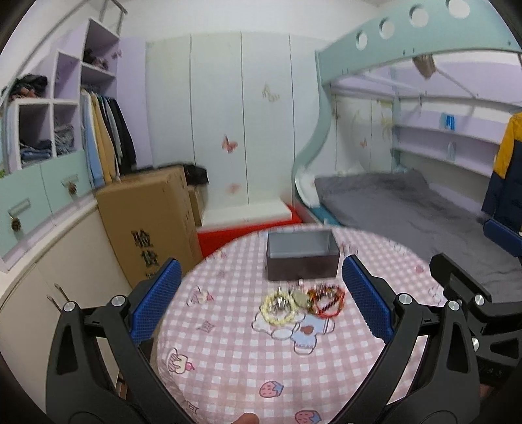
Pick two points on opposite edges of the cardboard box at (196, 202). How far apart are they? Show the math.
Actual size ≈ 26.3 cm
Endpoints: (195, 186), (198, 226)
Apparent size = sqrt((198 - 195)^2 + (226 - 186)^2) = 40 px
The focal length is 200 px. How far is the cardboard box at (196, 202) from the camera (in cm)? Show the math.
Distance = focal length * actual size / apparent size = 200 * 26.3 / 40 = 131.5 cm
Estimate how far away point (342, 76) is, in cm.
108.7
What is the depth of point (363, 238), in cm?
49.4
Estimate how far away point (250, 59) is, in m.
1.258
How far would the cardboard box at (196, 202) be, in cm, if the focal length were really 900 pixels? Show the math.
Distance = focal length * actual size / apparent size = 900 * 26.3 / 40 = 591.8 cm
